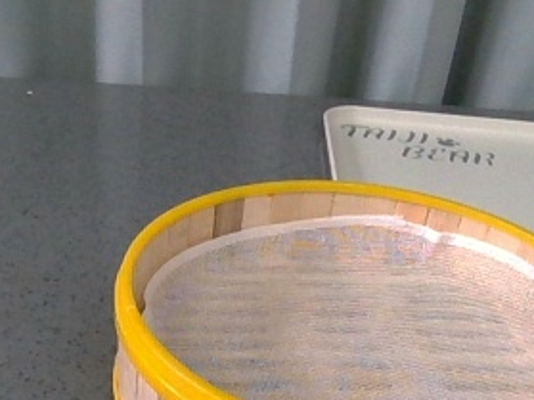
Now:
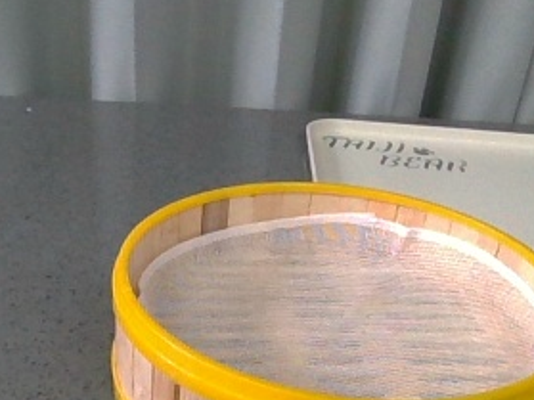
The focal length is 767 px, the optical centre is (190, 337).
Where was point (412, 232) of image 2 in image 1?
[444, 237]
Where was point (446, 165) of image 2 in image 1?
[473, 157]
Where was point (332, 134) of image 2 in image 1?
[350, 123]
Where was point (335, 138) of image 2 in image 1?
[354, 127]
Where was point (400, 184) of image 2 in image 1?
[426, 179]
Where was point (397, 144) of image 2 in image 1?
[420, 134]
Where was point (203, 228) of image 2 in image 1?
[216, 231]
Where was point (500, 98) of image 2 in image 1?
[528, 86]
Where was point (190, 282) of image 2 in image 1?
[200, 291]
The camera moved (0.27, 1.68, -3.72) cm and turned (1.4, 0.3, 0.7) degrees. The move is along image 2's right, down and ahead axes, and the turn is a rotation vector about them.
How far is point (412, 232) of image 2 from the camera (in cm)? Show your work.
Match in image 1: (444, 237)
Lens distortion: small
With the camera's turn undone = (444, 237) rotated by (-1.4, -0.3, -0.7) degrees = (438, 253)
Parallax in x = 438 - 412 = 26 px
Pixels from centre = 438 - 190 = 248 px
Depth = (focal length * move right - pixels from centre * move ahead) / parallax = (767 * 0.27 - 248 * (-3.72)) / 26 = (207.09 - (-922.56)) / 26 = 1129.65 / 26 = 43.4 cm
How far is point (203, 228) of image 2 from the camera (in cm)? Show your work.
Match in image 1: (216, 231)
Lens distortion: small
With the camera's turn undone = (216, 231) rotated by (-1.4, -0.3, -0.7) degrees = (211, 250)
Parallax in y = 250 - 228 = 22 px
Pixels from centre = 250 - 337 = -87 px
Depth = (focal length * move down - pixels from centre * move ahead) / parallax = (767 * 1.68 - (-87) * (-3.72)) / 22 = (1288.56 - 323.64) / 22 = 964.92 / 22 = 43.9 cm
